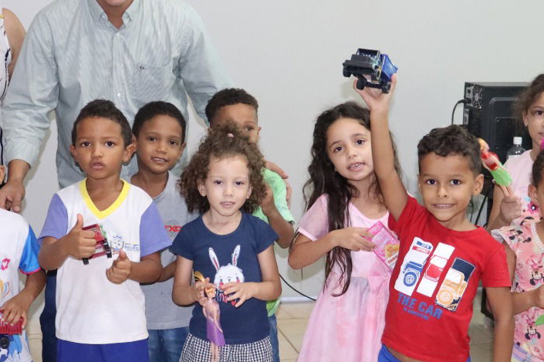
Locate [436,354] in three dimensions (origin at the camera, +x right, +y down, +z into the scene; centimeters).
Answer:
(41, 43, 228)

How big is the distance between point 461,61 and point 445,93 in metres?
0.18

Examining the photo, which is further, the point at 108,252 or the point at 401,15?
the point at 401,15

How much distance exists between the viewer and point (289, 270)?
451cm

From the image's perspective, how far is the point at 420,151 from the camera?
2.31m

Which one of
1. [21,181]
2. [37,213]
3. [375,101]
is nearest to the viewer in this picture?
[375,101]

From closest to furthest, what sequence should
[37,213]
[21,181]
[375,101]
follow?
[375,101] → [21,181] → [37,213]

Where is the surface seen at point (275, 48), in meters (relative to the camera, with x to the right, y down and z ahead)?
(0.02, -0.63, 4.32)

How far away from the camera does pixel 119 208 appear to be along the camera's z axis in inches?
98.4

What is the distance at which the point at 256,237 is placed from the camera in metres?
2.50

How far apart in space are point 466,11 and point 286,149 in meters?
1.12

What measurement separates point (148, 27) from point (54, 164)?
1451mm

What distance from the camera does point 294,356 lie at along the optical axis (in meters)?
3.97

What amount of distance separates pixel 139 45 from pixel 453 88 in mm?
2144

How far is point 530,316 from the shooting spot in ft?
8.08

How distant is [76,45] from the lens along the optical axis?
113 inches

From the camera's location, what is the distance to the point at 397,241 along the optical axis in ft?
8.35

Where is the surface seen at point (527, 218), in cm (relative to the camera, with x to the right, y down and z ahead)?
(69, 10, 252)

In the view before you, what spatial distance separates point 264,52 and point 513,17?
1294 millimetres

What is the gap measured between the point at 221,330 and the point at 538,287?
2.76 feet

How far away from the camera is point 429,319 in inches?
90.4

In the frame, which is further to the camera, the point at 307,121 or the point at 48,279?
the point at 307,121

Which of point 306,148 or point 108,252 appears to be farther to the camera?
point 306,148
